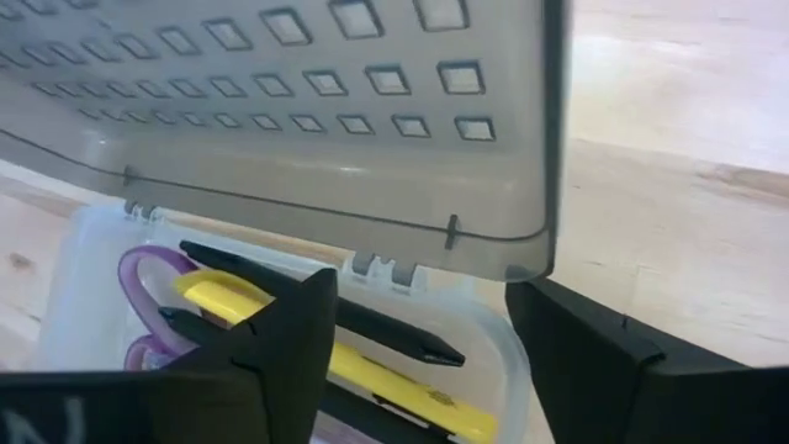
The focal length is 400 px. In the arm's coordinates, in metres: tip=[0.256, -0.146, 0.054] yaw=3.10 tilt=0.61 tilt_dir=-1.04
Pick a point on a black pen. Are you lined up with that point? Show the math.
Black pen: at (367, 322)
Where the gripper would land if lowered straight down: (471, 286)
Offset right in the picture ≈ -0.039 m
Offset up in the picture ≈ -0.015 m
Picture right, in the arm's axes = (cos(yaw), sin(yaw)) = (cos(3.10), sin(3.10)) = (-0.999, 0.042)
Picture up, in the arm's axes = (-sin(yaw), cos(yaw)) = (-0.042, -0.999)
Move = offset right × picture right + offset up × picture up = -0.039 × (-0.999, 0.042) + (-0.015) × (-0.042, -0.999) = (0.040, 0.013) m
Goal = tip + move = (0.256, -0.146) + (0.040, 0.013) = (0.296, -0.133) m
Distance to move = √(0.040² + 0.013²) = 0.042 m
Lined up (within 0.02 m)? 0.042 ≥ 0.02, so no
